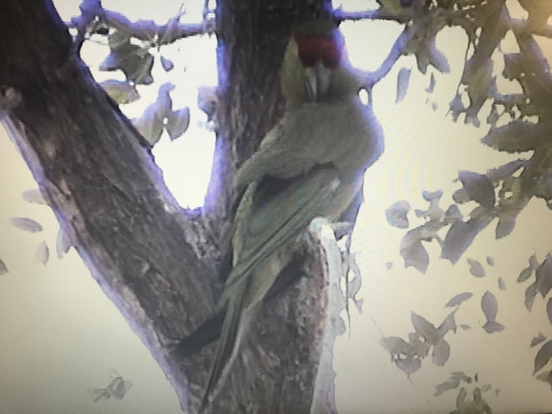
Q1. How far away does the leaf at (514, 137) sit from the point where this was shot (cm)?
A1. Around 67.7 cm.

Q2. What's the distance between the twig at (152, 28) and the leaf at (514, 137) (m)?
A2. I get 0.333 m.

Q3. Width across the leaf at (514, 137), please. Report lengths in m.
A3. 0.028 m wide.

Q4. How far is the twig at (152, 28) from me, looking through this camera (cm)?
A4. The depth is 64.3 cm.

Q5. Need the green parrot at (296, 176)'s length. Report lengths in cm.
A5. Maybe 34.0 cm.

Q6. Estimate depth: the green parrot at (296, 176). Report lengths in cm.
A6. Looks like 65.2 cm.

